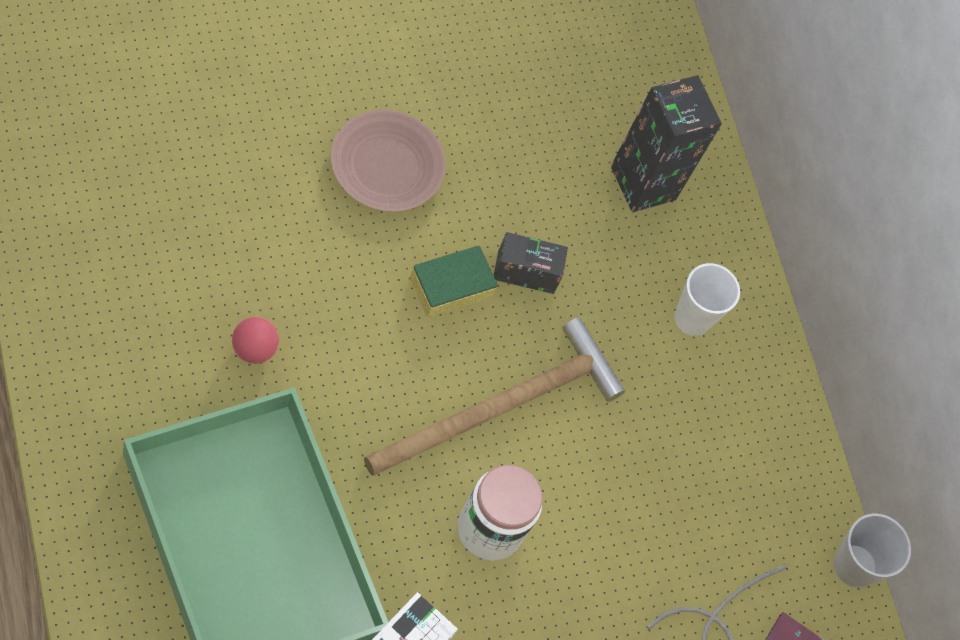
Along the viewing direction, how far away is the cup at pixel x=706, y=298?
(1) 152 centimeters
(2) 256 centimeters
2
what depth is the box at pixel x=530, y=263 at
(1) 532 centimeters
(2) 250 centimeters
2
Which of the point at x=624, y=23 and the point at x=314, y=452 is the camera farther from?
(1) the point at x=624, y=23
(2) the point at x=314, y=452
1
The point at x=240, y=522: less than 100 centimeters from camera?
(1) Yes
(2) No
2
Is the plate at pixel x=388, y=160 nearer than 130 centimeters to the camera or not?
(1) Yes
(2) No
2
